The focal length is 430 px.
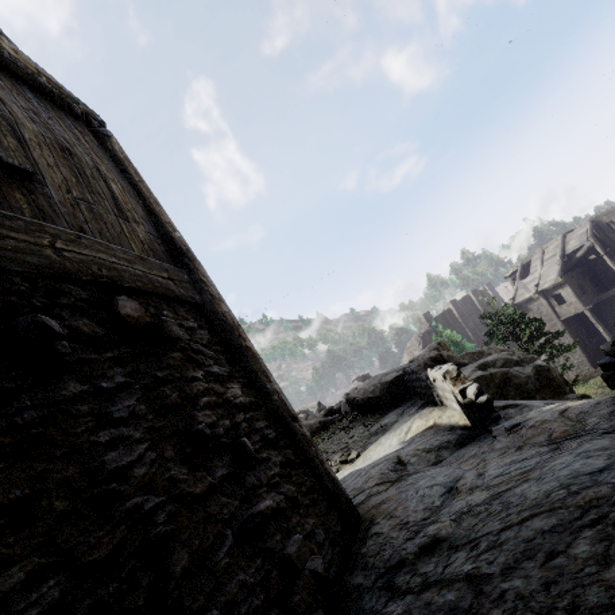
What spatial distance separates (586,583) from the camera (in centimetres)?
191

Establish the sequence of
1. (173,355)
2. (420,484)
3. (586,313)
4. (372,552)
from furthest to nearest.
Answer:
1. (586,313)
2. (420,484)
3. (372,552)
4. (173,355)

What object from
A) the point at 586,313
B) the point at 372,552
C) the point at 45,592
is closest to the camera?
the point at 45,592

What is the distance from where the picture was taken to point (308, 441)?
4.22 metres

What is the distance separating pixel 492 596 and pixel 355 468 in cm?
468

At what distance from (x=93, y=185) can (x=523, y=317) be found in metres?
26.4

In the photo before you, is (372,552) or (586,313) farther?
(586,313)

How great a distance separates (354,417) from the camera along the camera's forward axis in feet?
44.9

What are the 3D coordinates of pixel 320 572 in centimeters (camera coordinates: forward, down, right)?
(293, 174, 8)

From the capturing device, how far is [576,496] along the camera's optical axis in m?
2.53

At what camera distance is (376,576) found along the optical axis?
3.03m

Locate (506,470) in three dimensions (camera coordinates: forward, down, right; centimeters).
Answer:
(352, 127, 155)

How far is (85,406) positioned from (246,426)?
156 cm

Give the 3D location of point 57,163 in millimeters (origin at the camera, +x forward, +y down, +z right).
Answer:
(3264, -1135, -1977)

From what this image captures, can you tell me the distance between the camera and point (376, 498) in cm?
445

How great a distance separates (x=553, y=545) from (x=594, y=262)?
140ft

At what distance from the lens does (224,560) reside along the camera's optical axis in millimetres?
2310

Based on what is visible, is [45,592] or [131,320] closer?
[45,592]

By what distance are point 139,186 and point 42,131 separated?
1.29 meters

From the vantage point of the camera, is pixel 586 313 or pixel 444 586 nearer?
pixel 444 586

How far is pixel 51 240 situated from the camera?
2.57m

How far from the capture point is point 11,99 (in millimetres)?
3278

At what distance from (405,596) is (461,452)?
7.91ft
